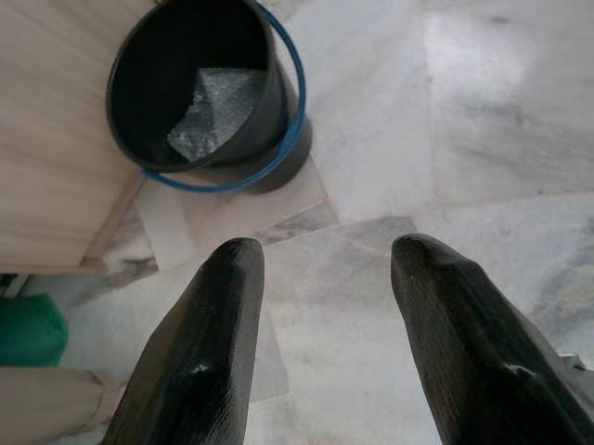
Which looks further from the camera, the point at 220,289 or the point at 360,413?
the point at 360,413

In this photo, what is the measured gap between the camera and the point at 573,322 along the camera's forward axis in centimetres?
55.5

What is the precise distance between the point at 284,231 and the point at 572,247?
1.568 feet

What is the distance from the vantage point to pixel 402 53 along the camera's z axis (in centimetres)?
70.9

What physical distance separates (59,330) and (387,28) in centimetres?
99.5

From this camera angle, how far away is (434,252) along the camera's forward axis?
8.2 centimetres

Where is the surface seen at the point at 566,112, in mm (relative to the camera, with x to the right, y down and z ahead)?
(429, -174, 606)

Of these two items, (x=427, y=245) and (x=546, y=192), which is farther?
(x=546, y=192)

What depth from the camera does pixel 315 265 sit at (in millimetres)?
708

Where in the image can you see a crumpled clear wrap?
(209, 102)

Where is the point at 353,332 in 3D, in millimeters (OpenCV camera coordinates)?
(92, 199, 665)

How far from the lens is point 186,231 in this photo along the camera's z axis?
82.1cm

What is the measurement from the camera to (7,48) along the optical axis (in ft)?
1.695

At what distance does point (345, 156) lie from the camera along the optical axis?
717 mm

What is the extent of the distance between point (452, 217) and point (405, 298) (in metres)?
0.594

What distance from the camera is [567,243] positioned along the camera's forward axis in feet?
1.886

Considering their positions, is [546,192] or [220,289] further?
[546,192]

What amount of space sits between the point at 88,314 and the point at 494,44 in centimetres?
102.7
